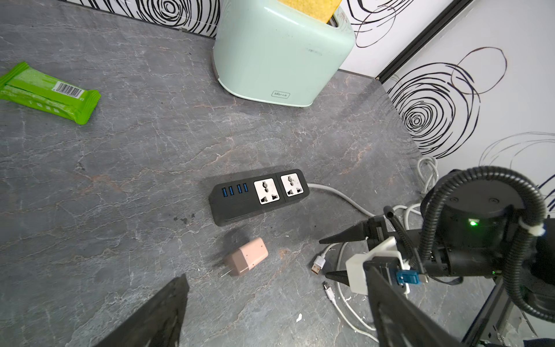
need to line up on the green wrapper located at 48,91, how much each way
(Unit: cm) Roughly is fine. Tell me briefly.
Shift it 27 cm left and 7 cm up.
what's the side-to-side gap from the fingers to the pink adapter located at 248,257
(Unit: cm) Roughly is fine. Tell me briefly.
Best guess: 3 cm left.
In this image, how far are the gripper's fingertips from the black power strip located at 258,196, in cm? Roughly is fine. Tell me briefly.
Looks like 19 cm.
How far ahead of the fingertips, along the gripper's axis, is the pink adapter located at 248,257, in cm? Roughly is fine. Tell me briefly.
10 cm more.
What is the depth gap between the gripper fingertips and the green wrapper located at 48,91, along the approach direction only, in cm? Roughly is fine. Tell me briefly.
I'd say 18 cm.
